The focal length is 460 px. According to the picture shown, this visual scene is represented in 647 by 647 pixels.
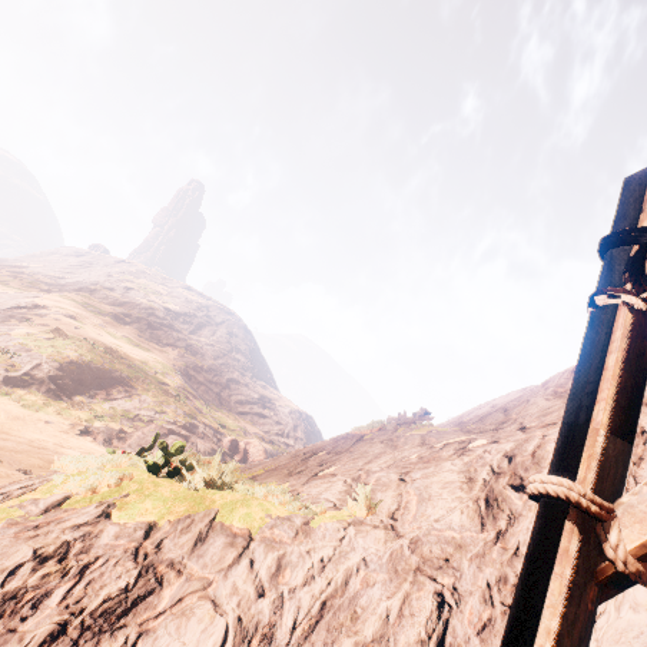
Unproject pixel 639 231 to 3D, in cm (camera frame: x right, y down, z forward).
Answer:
(143, -42, 192)

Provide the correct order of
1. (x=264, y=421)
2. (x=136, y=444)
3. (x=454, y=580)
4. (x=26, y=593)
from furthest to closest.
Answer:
(x=264, y=421) > (x=136, y=444) > (x=454, y=580) > (x=26, y=593)

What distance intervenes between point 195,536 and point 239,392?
60970mm

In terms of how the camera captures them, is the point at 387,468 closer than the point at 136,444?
Yes

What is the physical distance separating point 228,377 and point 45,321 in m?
26.0

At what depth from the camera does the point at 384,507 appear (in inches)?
209

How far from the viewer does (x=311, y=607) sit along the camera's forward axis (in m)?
3.93

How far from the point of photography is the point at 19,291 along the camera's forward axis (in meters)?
56.8

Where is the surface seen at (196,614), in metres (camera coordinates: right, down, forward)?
(-0.94, 2.23, 3.70)

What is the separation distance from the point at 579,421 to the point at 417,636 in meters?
3.01

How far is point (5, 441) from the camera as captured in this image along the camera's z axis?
21.4m

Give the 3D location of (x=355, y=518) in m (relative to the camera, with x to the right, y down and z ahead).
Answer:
(0.38, 2.12, 5.01)

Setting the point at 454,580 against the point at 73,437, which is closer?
the point at 454,580

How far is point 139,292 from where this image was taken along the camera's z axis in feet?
231

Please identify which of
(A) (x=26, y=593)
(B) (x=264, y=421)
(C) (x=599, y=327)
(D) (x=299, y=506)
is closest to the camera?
(C) (x=599, y=327)

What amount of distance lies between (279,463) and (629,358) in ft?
31.5

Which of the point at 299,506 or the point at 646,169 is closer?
the point at 646,169

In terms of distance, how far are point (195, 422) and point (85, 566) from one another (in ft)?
124

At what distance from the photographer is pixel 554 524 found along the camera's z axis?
5.77ft

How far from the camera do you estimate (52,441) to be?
2493 centimetres

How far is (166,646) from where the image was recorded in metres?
3.47

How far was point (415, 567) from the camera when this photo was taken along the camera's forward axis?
437 centimetres

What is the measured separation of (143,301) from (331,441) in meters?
61.7
